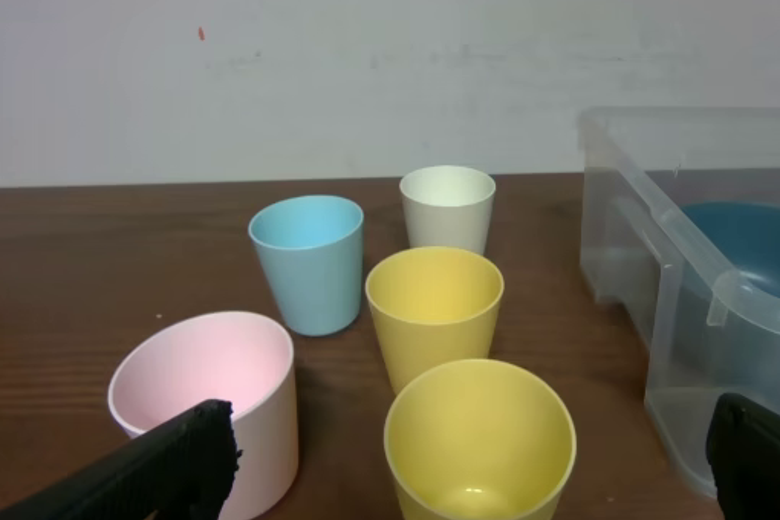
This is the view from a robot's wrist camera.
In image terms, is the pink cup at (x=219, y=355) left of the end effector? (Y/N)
Y
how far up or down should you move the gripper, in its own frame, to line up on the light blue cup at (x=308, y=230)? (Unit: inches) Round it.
down: 3
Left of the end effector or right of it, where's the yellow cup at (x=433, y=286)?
left
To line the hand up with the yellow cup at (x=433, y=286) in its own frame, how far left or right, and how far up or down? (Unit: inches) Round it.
left: 1, down: 4
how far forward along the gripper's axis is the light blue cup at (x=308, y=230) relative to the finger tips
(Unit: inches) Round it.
10
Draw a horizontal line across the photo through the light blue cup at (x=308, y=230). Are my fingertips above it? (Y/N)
N
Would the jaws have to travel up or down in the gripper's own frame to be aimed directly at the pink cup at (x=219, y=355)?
down
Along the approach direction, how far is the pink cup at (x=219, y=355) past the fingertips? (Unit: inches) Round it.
5
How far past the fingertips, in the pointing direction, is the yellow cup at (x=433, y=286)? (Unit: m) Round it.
0.20
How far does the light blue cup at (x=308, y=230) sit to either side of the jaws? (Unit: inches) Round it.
left: 4
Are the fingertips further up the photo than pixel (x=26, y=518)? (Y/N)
Y
